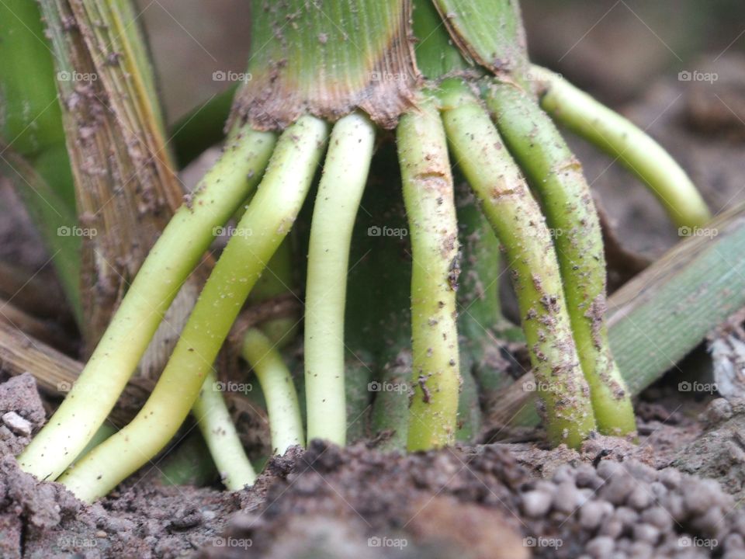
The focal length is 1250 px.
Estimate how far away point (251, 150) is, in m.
0.16
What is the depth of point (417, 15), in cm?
16.0
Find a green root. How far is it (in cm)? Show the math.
Location: (211, 315)
Endpoints: (93, 498), (323, 123)
Size in pixels = √((323 − 93)² + (498 − 123)²) = 440 px
True size ≈ 5.5 cm
Depth = focal length × true size ÷ size in pixels = 1250 × 5.5 ÷ 440 = 15.6 cm
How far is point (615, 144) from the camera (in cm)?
18.5
